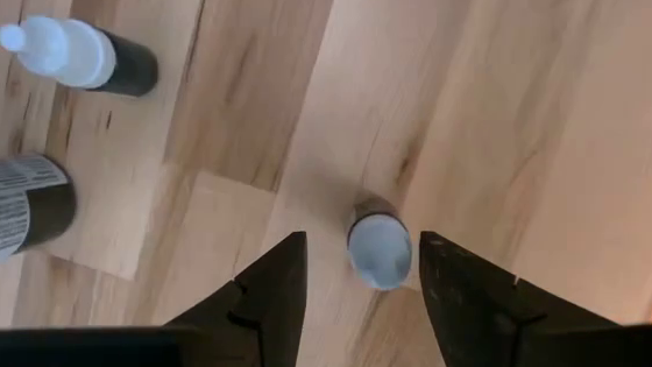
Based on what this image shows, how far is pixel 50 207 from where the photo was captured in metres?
0.129

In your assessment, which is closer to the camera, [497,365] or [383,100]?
[497,365]

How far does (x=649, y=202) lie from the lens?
130 mm

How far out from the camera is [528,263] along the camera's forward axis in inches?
5.32

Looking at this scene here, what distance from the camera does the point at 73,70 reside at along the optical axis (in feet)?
0.320

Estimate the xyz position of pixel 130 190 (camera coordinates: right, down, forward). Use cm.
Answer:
(-7.2, 0.3, 13.9)

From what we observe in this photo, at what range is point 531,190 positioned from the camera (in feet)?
0.432

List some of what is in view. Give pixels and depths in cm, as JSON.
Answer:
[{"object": "small food coloring bottle", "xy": [377, 248], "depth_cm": 10.1}]

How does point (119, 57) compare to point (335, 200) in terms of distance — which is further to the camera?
point (335, 200)

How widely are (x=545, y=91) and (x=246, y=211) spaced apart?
0.369 ft

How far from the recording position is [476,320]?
2.81 inches

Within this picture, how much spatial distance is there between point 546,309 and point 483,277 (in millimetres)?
14

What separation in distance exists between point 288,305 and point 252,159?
0.224 feet

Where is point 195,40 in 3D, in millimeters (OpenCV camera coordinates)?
(-45, -50, 130)

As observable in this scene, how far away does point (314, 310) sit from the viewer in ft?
0.467

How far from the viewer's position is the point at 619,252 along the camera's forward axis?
0.435 ft

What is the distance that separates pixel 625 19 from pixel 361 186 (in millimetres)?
103

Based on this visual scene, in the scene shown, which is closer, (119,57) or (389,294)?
(119,57)
